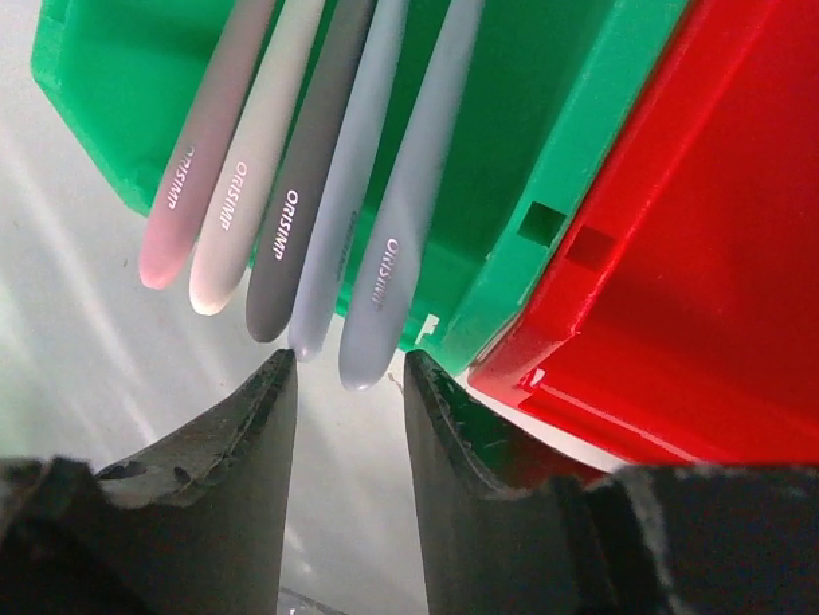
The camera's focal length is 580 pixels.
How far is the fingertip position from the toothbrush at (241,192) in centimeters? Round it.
5 centimeters
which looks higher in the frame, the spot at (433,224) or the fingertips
the spot at (433,224)
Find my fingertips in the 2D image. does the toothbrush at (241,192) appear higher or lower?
higher
